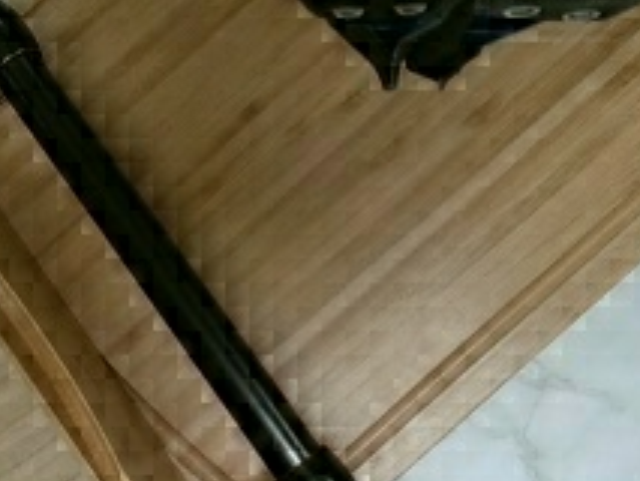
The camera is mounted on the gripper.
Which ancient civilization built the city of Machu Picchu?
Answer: The Inca
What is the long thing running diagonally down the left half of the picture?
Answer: A shiny black rod or tube
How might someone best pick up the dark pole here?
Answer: Grip it around the middle
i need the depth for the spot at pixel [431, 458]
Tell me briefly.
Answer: Around 0.424 m.
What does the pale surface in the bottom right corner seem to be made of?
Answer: It looks like white marble with grey veins, or something patterned to look like it.
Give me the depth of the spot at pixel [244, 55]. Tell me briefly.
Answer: Somewhere near 0.440 m.
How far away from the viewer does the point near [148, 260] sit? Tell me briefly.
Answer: The point near [148, 260] sits about 0.360 m away.
